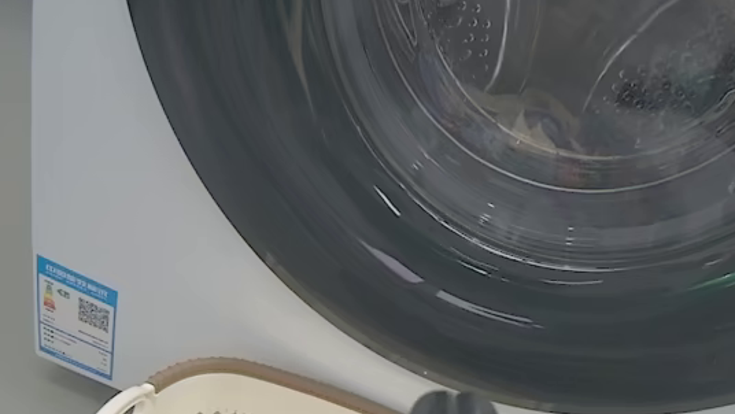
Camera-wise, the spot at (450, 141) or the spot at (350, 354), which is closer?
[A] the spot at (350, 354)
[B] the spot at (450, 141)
B
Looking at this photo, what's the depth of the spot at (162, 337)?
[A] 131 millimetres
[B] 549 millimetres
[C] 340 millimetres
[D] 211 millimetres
B
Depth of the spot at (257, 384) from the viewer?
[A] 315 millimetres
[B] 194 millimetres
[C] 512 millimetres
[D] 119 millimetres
C
